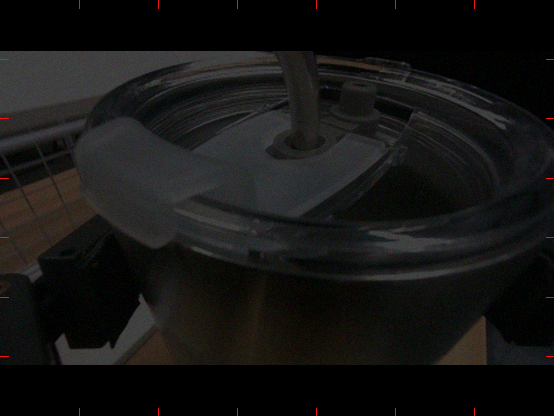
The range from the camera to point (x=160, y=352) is 242 millimeters.
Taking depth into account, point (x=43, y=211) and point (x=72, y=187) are 58 millimeters apart.
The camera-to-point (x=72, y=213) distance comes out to 376 millimeters.
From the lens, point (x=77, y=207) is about 386 millimeters away.
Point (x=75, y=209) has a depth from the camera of 382 millimeters.
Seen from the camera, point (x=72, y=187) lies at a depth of 421 millimeters.
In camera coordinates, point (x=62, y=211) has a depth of 378 millimeters.
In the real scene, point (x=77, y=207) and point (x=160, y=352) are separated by 257 millimeters, point to point.
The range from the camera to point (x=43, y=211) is 375 millimeters.
